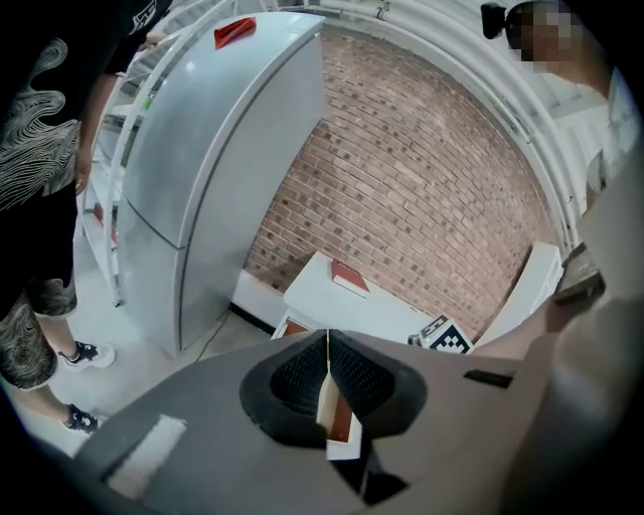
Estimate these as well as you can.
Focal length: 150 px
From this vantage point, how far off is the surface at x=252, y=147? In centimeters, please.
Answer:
42.0 cm
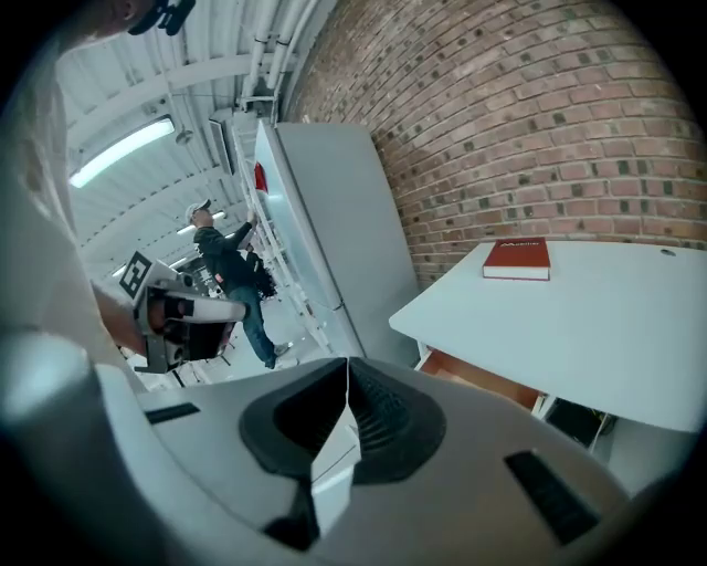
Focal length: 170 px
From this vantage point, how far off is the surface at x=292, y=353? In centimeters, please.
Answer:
165.0 cm
